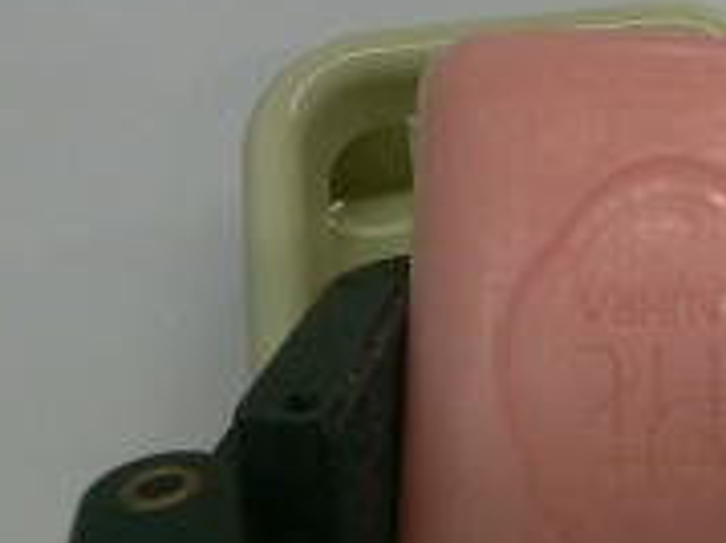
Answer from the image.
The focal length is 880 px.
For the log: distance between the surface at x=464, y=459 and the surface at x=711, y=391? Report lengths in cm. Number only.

2.2

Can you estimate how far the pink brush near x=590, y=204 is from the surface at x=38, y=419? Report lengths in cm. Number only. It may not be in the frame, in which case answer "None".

None

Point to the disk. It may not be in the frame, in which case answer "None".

None

